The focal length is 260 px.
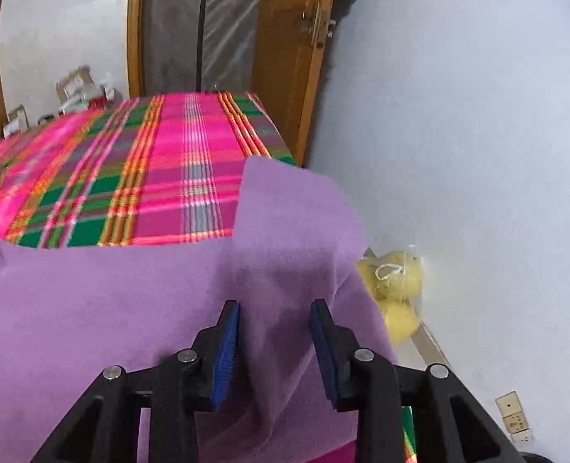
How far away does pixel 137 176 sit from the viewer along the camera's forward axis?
234 mm

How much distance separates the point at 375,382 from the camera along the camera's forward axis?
6.1cm

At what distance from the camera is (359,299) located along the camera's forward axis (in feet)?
0.490

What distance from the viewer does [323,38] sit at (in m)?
0.701

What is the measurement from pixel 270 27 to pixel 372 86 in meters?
0.770

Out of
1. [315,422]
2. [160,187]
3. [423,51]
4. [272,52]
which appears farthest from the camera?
[272,52]

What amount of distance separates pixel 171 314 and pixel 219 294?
0.095ft

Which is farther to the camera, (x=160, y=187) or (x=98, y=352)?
(x=160, y=187)

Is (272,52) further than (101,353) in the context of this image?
Yes

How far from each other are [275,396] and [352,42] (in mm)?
1209

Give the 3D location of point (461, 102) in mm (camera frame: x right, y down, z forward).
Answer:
(500, -367, 521)

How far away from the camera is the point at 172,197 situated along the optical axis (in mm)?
215

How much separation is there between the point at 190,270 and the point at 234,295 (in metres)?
0.032

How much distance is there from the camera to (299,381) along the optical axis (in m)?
0.110

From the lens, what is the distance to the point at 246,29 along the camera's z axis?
1.360 m

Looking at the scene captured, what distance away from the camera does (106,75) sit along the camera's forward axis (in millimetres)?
997

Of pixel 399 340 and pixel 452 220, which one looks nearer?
pixel 452 220

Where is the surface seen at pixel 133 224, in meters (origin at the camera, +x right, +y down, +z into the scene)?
(-0.125, -0.006, 0.184)

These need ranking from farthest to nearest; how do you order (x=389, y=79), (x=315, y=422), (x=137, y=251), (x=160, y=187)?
(x=389, y=79) > (x=160, y=187) > (x=137, y=251) > (x=315, y=422)

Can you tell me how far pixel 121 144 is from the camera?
286 mm

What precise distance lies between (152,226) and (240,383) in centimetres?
14.2

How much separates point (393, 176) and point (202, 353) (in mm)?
926

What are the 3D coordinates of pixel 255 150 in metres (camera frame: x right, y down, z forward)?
(-0.035, -0.099, 0.300)
